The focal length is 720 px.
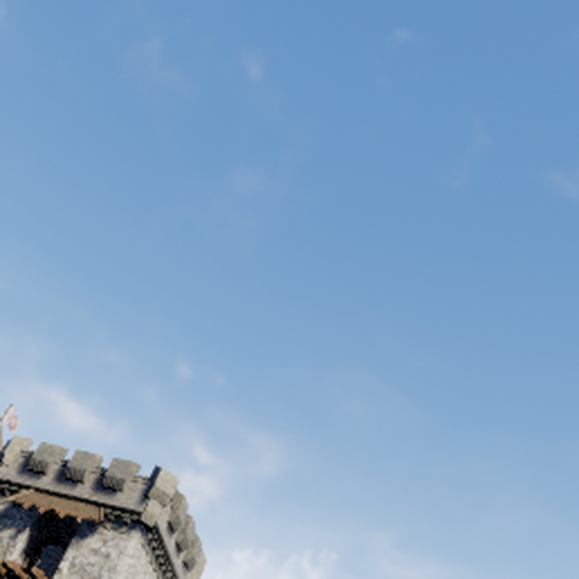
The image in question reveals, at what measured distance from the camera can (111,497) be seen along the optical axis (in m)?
41.9

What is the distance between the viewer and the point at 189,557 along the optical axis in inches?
1840

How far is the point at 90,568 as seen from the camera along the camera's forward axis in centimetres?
3939

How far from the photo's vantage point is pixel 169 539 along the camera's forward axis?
43.9 metres

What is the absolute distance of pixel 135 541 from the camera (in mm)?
40505

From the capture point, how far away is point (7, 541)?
40854 mm
